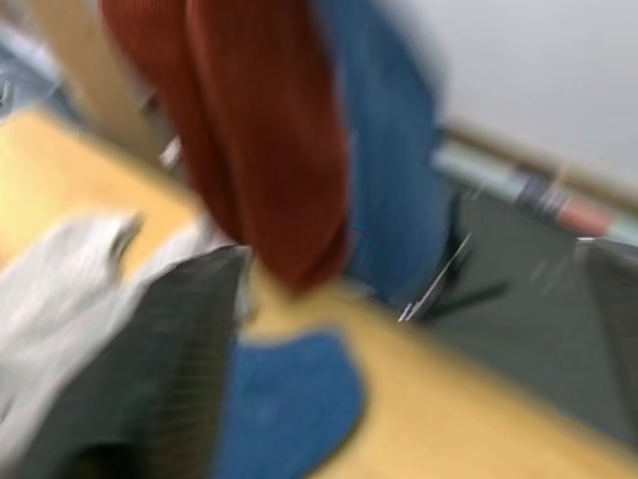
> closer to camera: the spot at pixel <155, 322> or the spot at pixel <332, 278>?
spot at pixel <155, 322>
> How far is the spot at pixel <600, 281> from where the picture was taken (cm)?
9.6
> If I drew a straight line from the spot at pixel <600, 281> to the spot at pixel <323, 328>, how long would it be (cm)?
24.8
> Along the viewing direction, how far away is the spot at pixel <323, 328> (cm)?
33.7
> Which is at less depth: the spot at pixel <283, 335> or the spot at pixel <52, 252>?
spot at pixel <283, 335>
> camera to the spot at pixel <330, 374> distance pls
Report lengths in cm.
31.4
